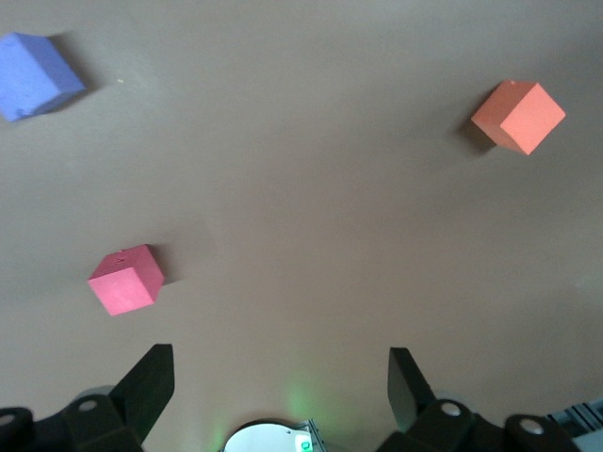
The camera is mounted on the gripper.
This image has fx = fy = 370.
From fingertips to the orange block, what's the distance? Roughly is fine. -> ~407 mm
How far do I shift left or right to line up with the purple cube? Roughly is fine. -> left 247 mm
What is the remaining forward travel for the fingers to reach the purple cube? Roughly is fine. -> ~198 mm
From what the wrist cam shows, up or down to be dead-on the purple cube? -> up
